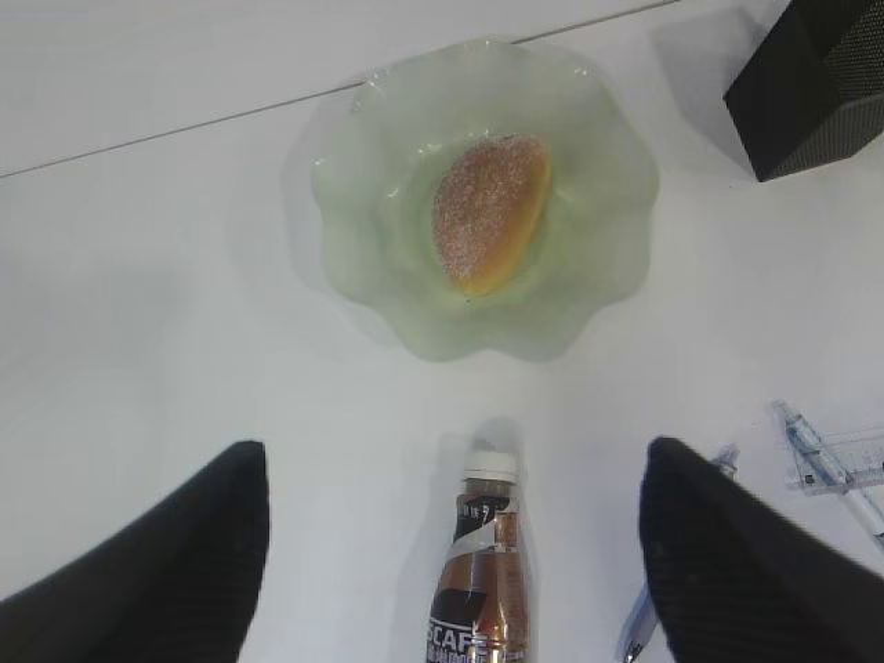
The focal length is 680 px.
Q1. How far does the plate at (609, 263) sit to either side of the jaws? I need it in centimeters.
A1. It's 10 cm right.

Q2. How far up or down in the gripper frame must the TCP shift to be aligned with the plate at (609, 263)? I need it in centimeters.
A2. Move 6 cm down.

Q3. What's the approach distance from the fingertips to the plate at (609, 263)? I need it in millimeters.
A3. The plate at (609, 263): 324 mm.

